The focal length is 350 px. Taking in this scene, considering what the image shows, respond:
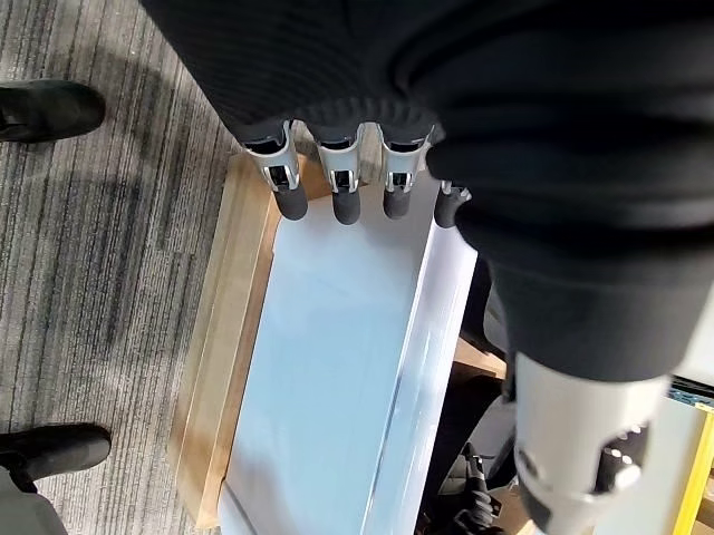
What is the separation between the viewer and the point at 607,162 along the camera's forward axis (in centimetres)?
4.5

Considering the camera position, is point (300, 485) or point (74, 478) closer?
point (300, 485)

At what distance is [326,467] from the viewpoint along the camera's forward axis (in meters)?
0.272

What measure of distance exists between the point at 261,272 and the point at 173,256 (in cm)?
22.7

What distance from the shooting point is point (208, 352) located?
0.505 m

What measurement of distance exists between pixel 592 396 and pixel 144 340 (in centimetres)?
64.9

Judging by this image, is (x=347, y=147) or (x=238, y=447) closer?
(x=347, y=147)

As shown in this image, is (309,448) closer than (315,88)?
No

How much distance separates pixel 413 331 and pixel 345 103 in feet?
0.422

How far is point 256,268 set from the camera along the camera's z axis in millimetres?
438

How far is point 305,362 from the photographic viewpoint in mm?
335

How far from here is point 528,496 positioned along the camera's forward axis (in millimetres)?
83

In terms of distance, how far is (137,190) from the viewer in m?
0.530

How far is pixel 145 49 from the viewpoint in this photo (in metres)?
0.508

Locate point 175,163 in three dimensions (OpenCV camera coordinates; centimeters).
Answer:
(-29.9, -19.7, 55.5)

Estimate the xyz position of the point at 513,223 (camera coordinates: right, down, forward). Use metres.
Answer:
(0.025, -0.011, 0.058)

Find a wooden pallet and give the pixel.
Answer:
(230, 334)

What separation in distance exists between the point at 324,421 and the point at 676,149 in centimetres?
28.5
